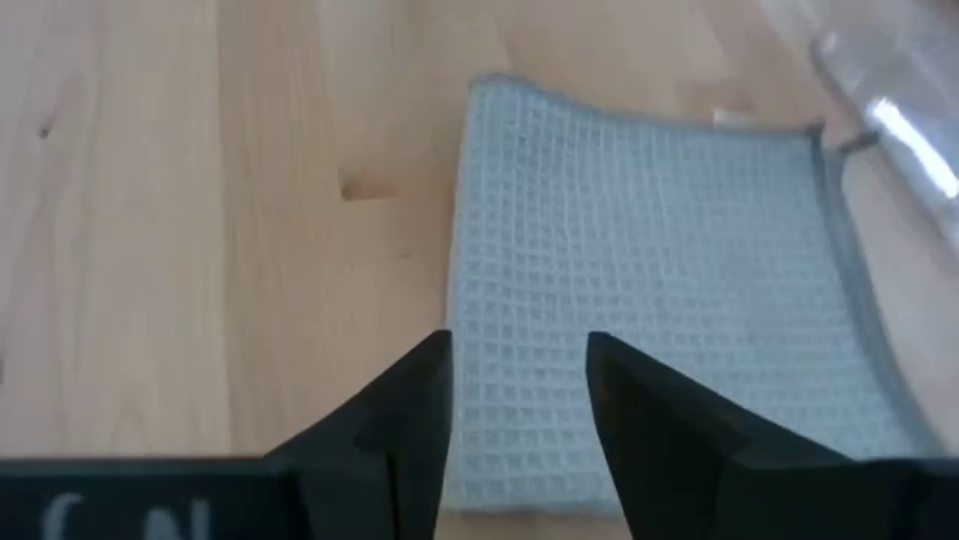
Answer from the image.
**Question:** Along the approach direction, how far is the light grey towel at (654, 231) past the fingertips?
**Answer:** about 0.123 m

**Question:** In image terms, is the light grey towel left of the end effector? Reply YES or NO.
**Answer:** NO

